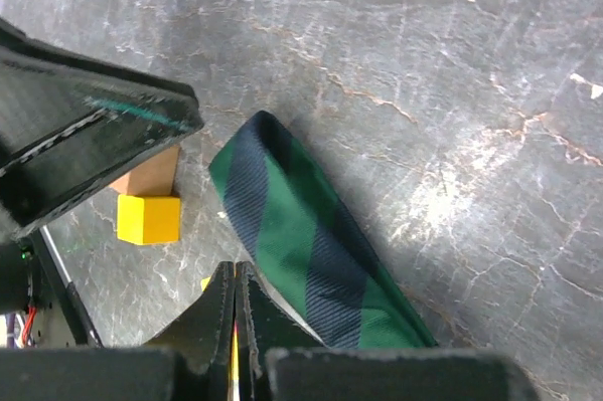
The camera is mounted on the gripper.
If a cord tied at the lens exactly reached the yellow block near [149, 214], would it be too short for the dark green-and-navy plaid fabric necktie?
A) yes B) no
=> B)
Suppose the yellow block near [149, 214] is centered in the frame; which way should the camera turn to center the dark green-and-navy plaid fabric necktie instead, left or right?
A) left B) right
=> B)
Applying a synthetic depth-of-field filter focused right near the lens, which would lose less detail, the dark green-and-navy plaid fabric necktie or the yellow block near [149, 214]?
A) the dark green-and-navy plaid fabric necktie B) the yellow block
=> A)
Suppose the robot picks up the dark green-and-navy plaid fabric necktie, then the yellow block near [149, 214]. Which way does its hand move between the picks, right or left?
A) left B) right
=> A)
